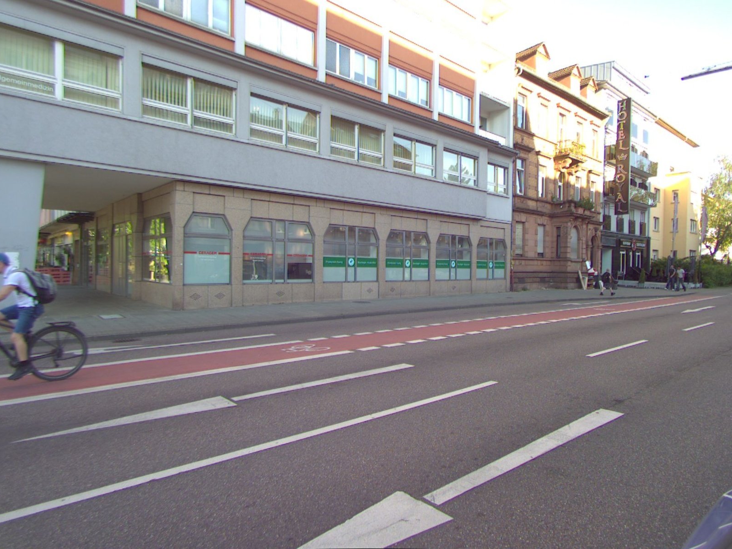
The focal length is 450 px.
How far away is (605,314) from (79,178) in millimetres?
17633

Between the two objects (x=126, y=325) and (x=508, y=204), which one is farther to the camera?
(x=508, y=204)

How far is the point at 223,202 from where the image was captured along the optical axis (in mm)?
15346

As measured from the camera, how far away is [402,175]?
20.2 meters

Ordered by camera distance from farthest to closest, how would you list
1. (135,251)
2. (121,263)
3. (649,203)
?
(649,203)
(121,263)
(135,251)

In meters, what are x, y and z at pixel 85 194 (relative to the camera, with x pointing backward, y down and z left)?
(-18.08, -3.04, 11.08)

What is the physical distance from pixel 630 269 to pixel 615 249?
3758 millimetres

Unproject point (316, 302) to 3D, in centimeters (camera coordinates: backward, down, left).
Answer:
(-1715, 100, 186)

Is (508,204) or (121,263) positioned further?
(508,204)

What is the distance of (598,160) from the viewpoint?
1358 inches

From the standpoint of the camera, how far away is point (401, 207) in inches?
820

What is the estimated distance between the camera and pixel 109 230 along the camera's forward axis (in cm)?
2048

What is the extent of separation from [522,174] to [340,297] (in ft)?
52.6

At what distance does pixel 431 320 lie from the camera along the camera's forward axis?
13.5 meters

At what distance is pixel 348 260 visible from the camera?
62.1 ft

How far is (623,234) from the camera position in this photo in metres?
37.9

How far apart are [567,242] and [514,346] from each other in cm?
2336

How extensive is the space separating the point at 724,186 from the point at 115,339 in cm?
5635

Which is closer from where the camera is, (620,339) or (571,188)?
(620,339)

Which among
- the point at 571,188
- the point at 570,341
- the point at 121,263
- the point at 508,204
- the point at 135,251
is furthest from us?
the point at 571,188

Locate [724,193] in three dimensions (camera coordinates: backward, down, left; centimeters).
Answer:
(-4583, -799, -3675)

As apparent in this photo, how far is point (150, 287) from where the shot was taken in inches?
649

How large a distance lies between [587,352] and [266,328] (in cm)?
760
